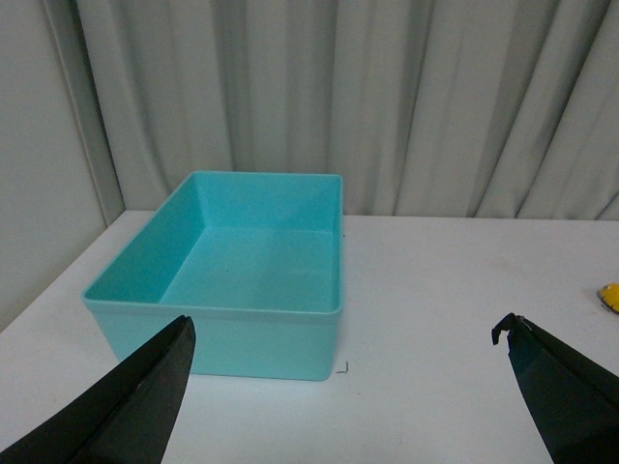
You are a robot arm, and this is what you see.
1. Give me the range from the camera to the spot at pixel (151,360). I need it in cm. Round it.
Maybe 8 cm.
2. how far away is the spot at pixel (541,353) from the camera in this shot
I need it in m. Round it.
Maybe 0.09 m.
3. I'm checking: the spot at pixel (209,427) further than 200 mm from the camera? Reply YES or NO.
YES
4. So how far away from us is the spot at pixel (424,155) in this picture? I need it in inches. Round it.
It's 24 in away.
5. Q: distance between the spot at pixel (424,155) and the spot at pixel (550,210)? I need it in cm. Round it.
Estimated: 25 cm.
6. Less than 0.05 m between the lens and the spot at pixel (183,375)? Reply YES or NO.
NO
